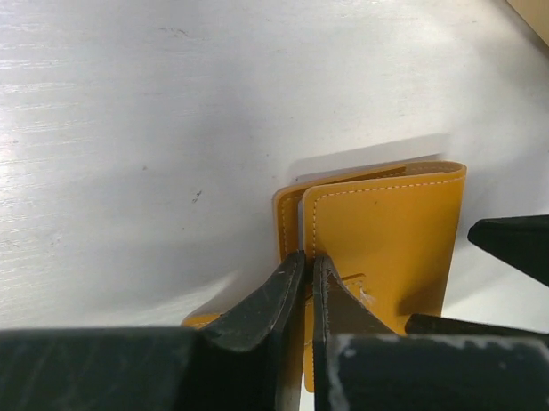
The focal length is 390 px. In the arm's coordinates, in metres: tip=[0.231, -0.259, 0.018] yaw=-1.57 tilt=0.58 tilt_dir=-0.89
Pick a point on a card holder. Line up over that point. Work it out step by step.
Card holder: pixel (373, 217)
Going straight down, the gripper lands at: (297, 241)
Gap right in the picture ≈ 0.025 m
Gap up in the picture ≈ 0.015 m
Picture right, in the arm's axes = (cos(yaw), sin(yaw)) = (cos(-1.57), sin(-1.57)) = (0.001, -1.000)
Picture up, in the arm's axes = (-sin(yaw), cos(yaw)) = (1.000, 0.001)
Move = gap right × picture right + gap up × picture up = 0.025 × (0.001, -1.000) + 0.015 × (1.000, 0.001) = (0.015, -0.025) m
New position = tip + move = (0.231, -0.259) + (0.015, -0.025) = (0.246, -0.284) m
Length of the move = √(0.015² + (-0.025)²) = 0.029 m
Lined up before the move (within 0.02 m)? 0.029 ≥ 0.02, so no
